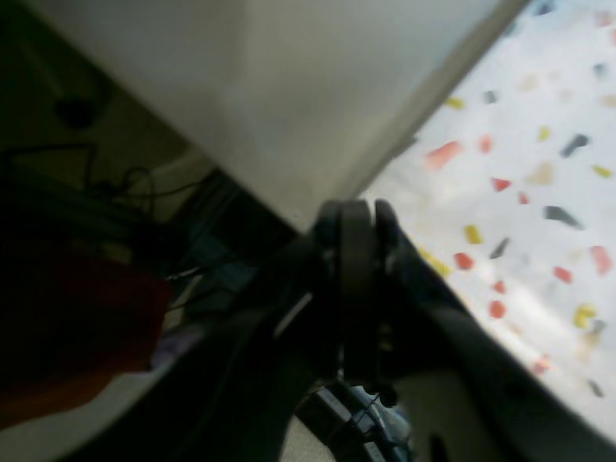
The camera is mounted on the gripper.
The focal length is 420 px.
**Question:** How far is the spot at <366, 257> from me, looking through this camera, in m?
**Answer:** about 0.100 m

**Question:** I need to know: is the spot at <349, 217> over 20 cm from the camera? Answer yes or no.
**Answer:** no

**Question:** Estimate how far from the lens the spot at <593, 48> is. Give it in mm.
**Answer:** about 195 mm

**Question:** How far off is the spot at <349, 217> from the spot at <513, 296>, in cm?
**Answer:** about 11.5 cm

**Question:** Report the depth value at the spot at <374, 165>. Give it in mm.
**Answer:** about 200 mm

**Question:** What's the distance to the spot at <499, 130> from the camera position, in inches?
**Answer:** about 7.6 in

